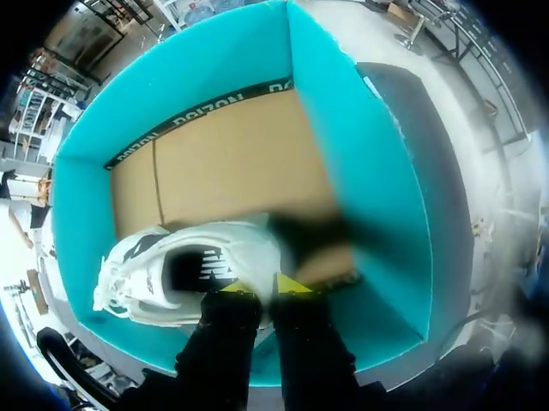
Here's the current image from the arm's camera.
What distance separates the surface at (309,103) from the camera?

18.8 centimeters

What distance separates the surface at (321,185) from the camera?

21.3 centimeters

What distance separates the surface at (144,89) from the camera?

14.3 centimeters

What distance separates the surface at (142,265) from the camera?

12.6 centimeters

